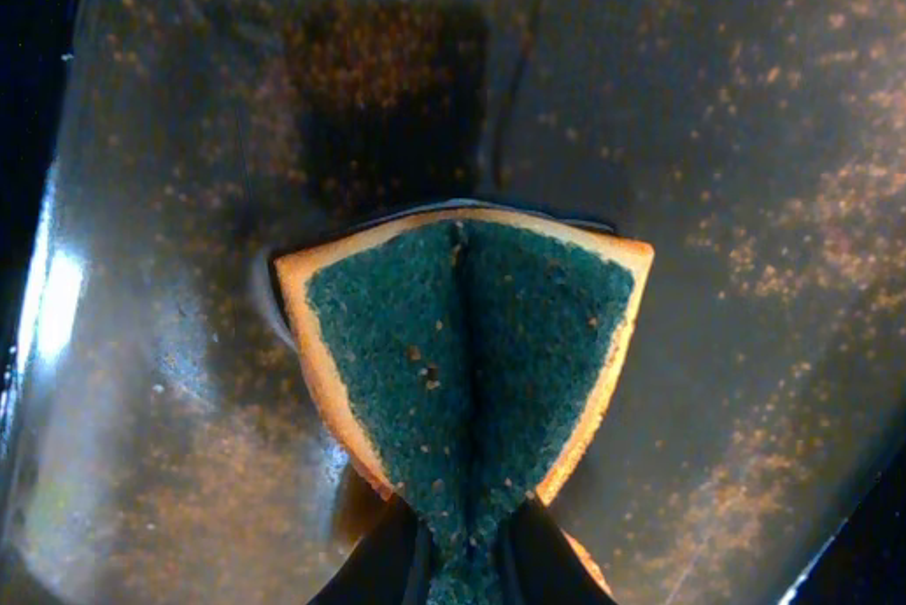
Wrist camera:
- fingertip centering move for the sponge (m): right: 0.000 / up: 0.033
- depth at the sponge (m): 0.085
